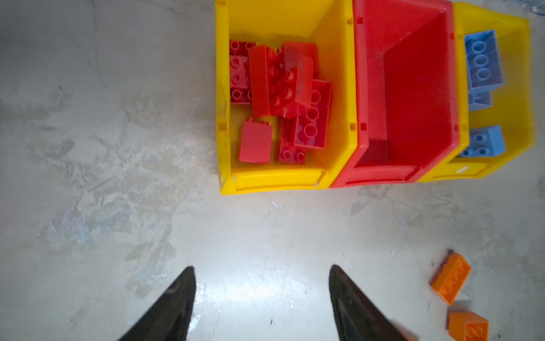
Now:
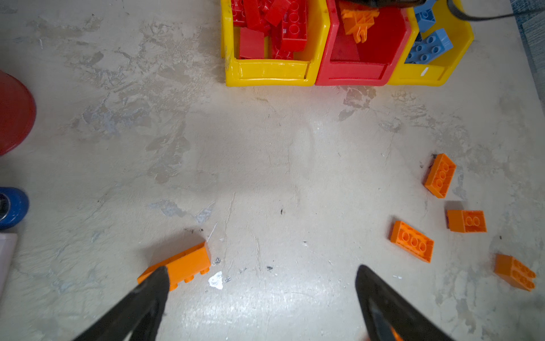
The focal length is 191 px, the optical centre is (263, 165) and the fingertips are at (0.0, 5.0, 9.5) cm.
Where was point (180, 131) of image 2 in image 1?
[165, 237]
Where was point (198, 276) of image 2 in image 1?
out of view
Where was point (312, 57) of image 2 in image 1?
[329, 168]
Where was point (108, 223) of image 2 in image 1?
out of view
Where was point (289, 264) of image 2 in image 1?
out of view
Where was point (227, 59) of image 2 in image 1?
[223, 176]
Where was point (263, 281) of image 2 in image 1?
out of view
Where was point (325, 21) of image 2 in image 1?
[351, 141]
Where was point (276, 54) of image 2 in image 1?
[285, 148]
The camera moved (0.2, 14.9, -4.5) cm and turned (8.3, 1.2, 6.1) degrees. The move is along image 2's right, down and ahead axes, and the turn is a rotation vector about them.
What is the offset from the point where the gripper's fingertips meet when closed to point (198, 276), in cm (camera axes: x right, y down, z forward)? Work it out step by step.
Same point in image 1: out of view, so can't triangulate
Depth by eye ≈ 21.2 cm
Right of the camera ≈ -7.2 cm
Down from the camera ≈ 11.6 cm
Offset = (right, down, depth) - fingertips = (-7.2, 11.6, 21.2) - (0.0, 5.0, 9.5) = (-7.2, 6.6, 11.7) cm
Between the fingers? no
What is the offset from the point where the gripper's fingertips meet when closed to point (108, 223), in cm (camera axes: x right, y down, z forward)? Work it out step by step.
Same point in image 1: out of view, so can't triangulate
Depth by eye ≈ 20.1 cm
Right of the camera ≈ -16.3 cm
Down from the camera ≈ 5.8 cm
Offset = (right, down, depth) - fingertips = (-16.3, 5.8, 20.1) - (0.0, 5.0, 9.5) = (-16.3, 0.8, 10.6) cm
Between the fingers? no
